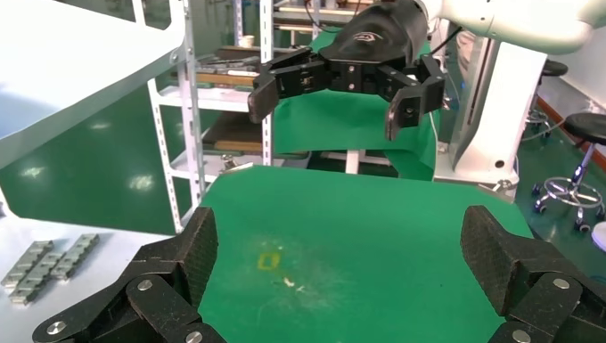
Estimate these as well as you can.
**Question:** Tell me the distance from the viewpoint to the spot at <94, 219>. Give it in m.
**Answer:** 2.032 m.

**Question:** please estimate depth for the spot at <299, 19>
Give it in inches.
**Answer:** 91.9 in.

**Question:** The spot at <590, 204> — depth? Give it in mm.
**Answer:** 2282 mm.

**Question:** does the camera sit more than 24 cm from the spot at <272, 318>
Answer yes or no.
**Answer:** Yes.

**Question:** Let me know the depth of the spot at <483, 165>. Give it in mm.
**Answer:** 1971 mm.

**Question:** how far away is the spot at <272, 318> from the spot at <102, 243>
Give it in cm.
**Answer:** 44.8 cm.

